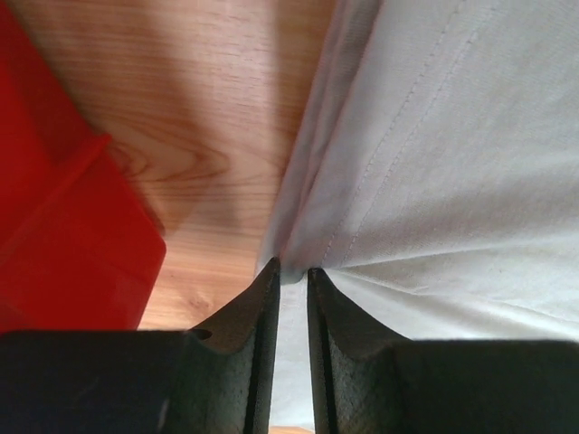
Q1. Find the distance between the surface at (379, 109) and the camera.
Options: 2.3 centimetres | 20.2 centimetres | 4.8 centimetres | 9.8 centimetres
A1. 9.8 centimetres

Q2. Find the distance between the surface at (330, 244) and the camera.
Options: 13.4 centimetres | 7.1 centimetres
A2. 13.4 centimetres

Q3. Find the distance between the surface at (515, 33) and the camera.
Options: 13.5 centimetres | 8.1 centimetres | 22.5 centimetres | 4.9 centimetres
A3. 8.1 centimetres

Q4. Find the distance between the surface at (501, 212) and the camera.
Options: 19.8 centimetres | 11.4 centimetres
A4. 11.4 centimetres

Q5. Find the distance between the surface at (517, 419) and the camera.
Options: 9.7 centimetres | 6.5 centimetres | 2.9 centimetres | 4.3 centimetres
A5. 2.9 centimetres

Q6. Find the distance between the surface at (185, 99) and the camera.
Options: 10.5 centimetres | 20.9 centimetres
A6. 10.5 centimetres

